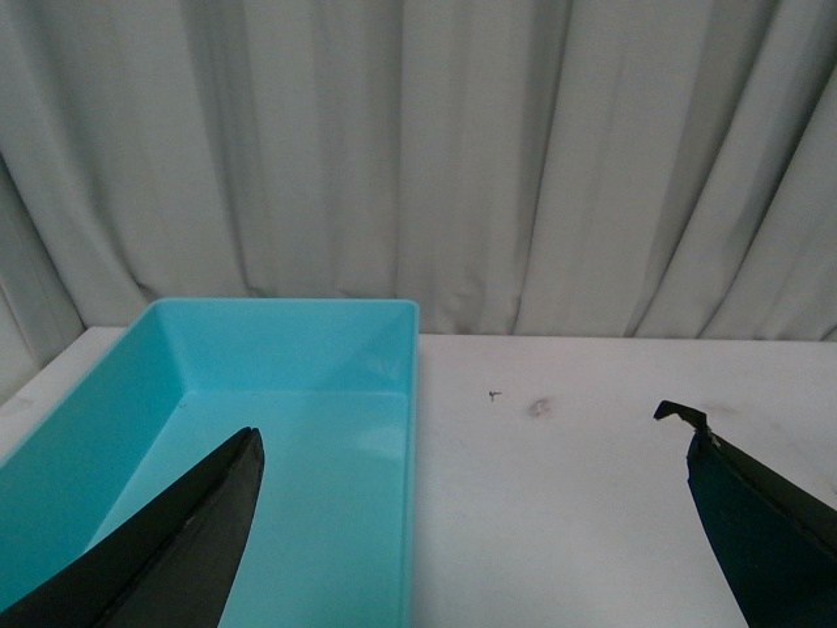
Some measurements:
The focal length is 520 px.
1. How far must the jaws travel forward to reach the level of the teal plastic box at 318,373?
about 13.1 in
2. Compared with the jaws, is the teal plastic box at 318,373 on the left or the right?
left
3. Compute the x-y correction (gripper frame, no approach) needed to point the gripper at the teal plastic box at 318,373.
4.1 in to the left, then 8.8 in down
